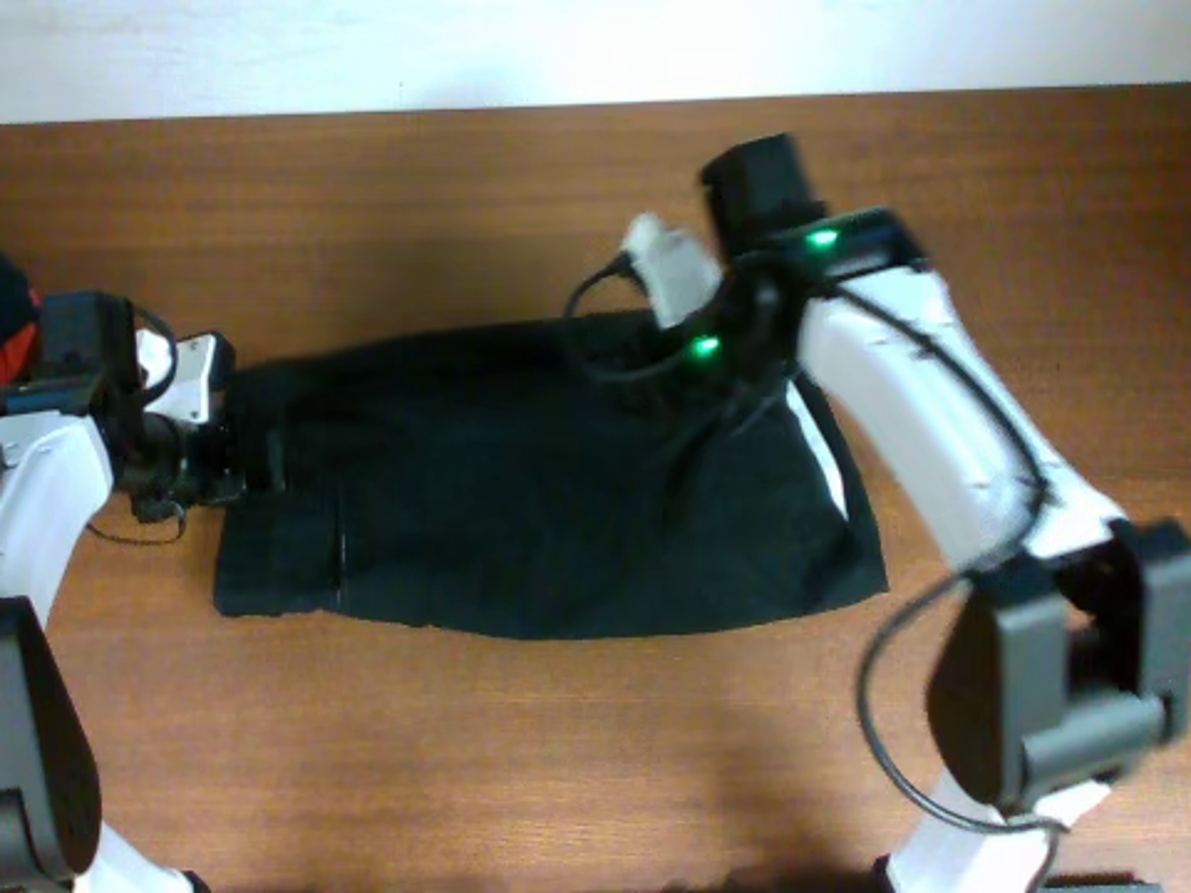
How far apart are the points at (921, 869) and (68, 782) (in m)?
0.47
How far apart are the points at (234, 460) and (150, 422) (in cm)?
6.5
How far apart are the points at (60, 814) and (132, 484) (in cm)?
30.9
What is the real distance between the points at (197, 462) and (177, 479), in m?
0.02
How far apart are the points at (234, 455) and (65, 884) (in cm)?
35.6
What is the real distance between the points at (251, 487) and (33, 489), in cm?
24.9
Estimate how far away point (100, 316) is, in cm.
72.9
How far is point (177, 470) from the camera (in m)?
0.77
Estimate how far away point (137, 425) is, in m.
0.70
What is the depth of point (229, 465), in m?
0.80
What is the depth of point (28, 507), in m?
0.55
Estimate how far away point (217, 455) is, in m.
0.80
